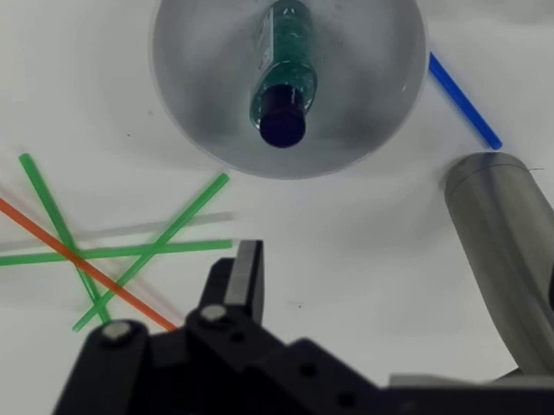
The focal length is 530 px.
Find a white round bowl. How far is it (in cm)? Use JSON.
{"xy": [366, 68], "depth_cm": 35.2}
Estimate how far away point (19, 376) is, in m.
0.609
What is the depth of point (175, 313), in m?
0.546
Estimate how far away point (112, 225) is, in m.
0.469
